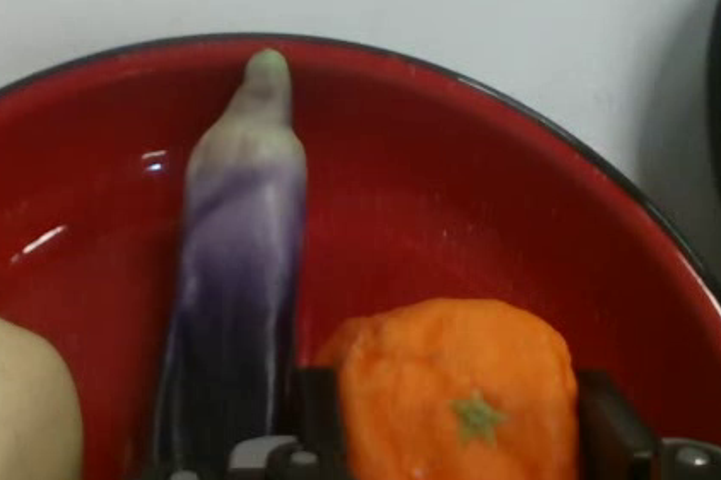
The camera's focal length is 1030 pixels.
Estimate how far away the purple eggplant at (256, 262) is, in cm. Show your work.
Actual size ≈ 2.7 cm
Opposite edges: (182, 252), (298, 268)
Size in the image = √((298 - 182)² + (268 - 252)²) = 117 px
Distance from the camera = focal length · actual size / size in the image = 1030 · 2.7 / 117 = 23.8 cm
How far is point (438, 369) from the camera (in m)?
0.17
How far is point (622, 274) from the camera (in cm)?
23.4
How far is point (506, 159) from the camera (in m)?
0.25
